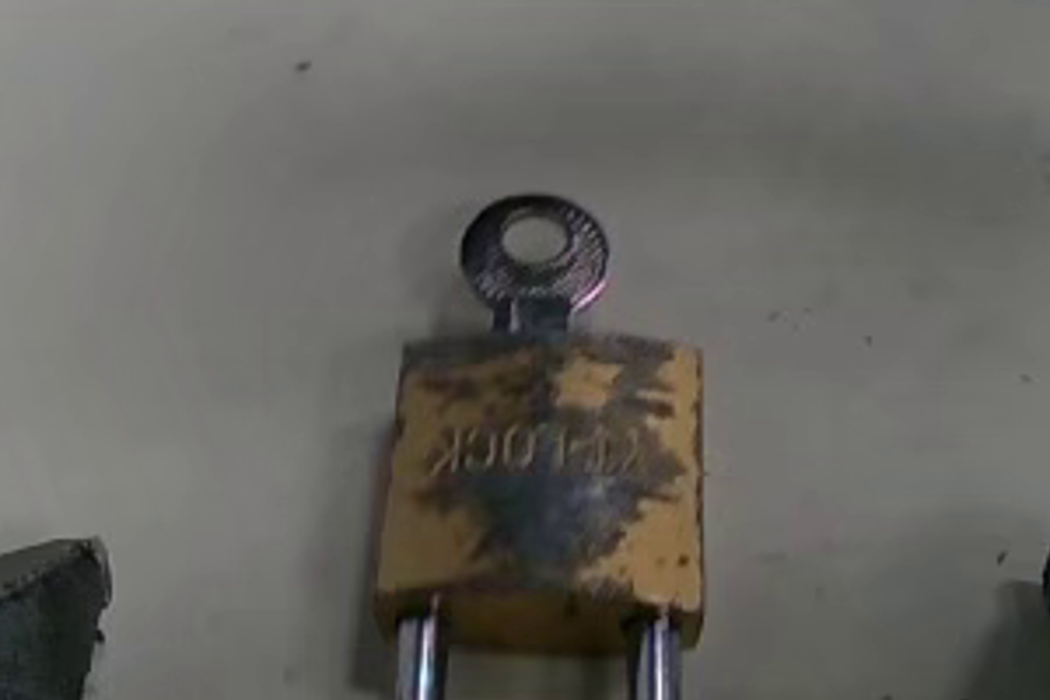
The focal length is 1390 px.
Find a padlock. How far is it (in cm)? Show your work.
Pixel: (540, 509)
Opposite edges: (379, 539), (701, 539)
Span in the image = 701 - 379 = 322 px
Physical span ≈ 2.2 cm
Distance from the camera = focal length * physical span / span in the image = 1390 * 2.2 / 322 = 9.5 cm
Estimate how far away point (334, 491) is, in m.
0.11
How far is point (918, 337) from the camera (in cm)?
11.4
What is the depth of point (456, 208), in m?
0.12
